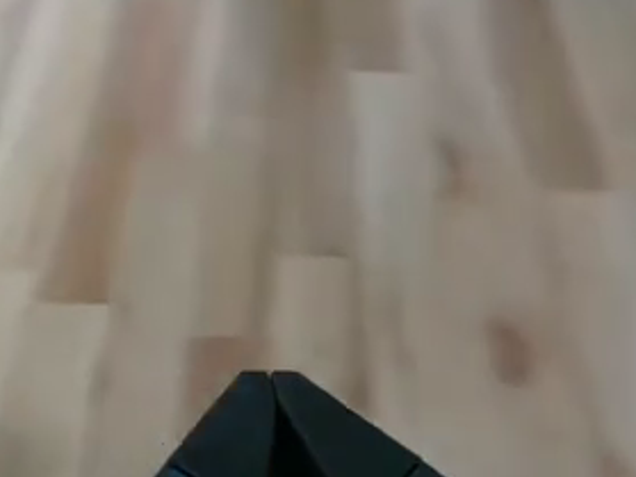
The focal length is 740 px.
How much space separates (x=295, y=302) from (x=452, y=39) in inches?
8.95

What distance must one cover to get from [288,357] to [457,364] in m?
0.08

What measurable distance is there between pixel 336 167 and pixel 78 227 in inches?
5.89

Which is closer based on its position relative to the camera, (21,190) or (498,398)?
(498,398)

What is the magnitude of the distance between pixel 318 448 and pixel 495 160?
37.4 cm

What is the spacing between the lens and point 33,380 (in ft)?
1.11

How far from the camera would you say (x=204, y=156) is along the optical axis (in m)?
0.43

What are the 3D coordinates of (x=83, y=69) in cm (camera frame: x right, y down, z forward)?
(-15.8, -11.4, 48.5)

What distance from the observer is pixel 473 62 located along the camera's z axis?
48.7 cm

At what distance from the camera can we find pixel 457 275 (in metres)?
0.38

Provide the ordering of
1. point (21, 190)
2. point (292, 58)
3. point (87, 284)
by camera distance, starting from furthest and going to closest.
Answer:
point (292, 58) > point (21, 190) > point (87, 284)

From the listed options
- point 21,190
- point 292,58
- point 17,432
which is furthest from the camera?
point 292,58

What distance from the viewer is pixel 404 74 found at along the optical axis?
0.48m

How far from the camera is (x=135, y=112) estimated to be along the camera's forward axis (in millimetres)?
459

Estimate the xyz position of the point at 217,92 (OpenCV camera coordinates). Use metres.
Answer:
(-0.065, -0.092, 0.470)

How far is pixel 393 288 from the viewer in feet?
1.24

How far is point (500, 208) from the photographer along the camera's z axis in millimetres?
412

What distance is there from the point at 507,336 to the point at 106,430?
19.2cm

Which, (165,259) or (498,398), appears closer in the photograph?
(498,398)

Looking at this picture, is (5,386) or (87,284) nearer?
(5,386)

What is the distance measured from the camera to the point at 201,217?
0.41 meters

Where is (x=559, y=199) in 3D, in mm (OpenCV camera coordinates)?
(125, -20, 416)

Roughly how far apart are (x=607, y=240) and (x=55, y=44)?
1.215 ft
